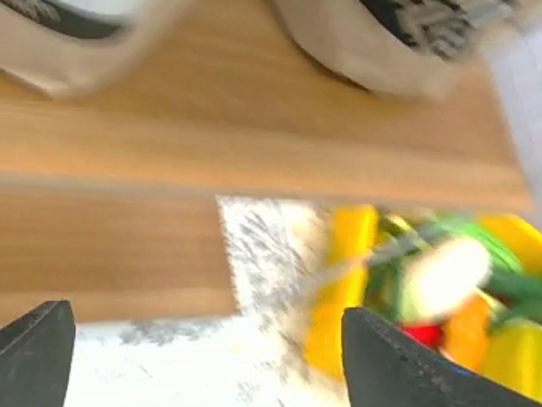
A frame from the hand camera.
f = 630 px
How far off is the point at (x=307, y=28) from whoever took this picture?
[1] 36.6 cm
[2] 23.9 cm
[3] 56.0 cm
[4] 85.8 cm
2

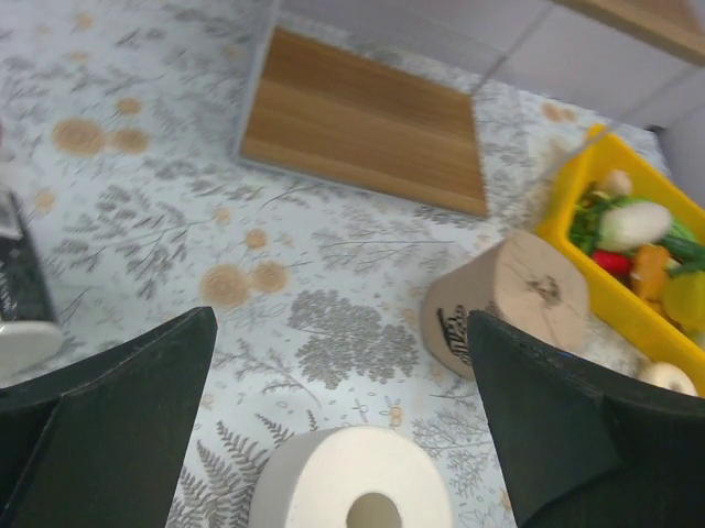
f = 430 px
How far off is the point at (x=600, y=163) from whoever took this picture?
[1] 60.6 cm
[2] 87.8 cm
1

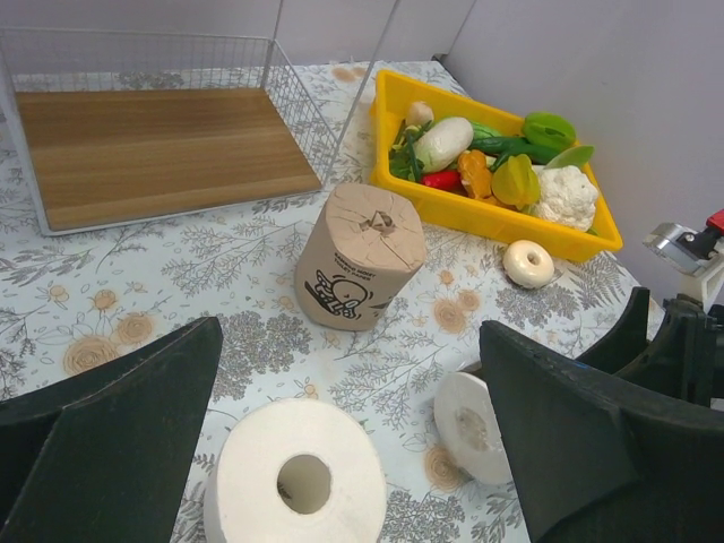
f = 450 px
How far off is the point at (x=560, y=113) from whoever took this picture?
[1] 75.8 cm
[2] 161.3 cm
1

